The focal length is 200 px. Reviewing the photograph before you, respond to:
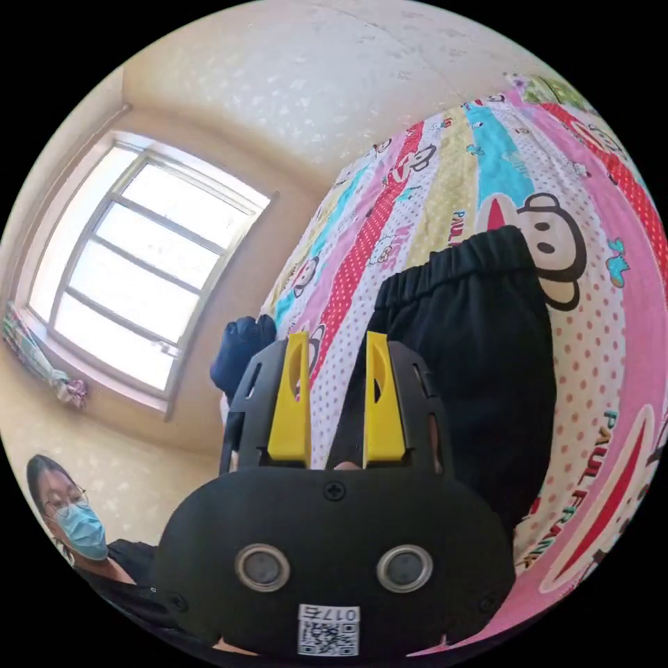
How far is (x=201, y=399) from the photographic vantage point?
1.216 m

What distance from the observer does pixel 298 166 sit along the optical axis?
1.108 m

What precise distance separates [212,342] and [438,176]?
1.484 meters

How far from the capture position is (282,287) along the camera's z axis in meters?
0.857

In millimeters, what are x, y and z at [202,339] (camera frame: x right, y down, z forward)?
(-935, -11, 1188)

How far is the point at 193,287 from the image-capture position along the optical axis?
1.159 metres

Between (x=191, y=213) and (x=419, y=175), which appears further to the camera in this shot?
(x=191, y=213)

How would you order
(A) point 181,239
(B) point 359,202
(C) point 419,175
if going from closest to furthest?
(C) point 419,175
(B) point 359,202
(A) point 181,239

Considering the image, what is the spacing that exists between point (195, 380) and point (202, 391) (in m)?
0.097

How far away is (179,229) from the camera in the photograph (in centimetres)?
102.5

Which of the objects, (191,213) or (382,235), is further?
(191,213)

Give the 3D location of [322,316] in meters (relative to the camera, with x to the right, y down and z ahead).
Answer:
(-0.035, -0.064, 0.504)

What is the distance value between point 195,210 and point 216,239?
1.055ft

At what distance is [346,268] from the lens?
1.631ft

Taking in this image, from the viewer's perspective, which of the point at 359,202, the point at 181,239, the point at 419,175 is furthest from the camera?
the point at 181,239

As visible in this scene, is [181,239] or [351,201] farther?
[181,239]

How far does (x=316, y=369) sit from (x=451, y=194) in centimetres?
48.3

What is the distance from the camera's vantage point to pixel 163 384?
1.110 meters

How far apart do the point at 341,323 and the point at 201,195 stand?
1675 mm

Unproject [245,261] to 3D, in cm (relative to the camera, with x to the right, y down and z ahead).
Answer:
(-63.4, -55.9, 122.2)

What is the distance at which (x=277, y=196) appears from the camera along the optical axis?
121.0 cm

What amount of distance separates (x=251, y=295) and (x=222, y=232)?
23.31 inches

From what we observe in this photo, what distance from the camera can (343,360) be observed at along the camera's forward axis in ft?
1.235
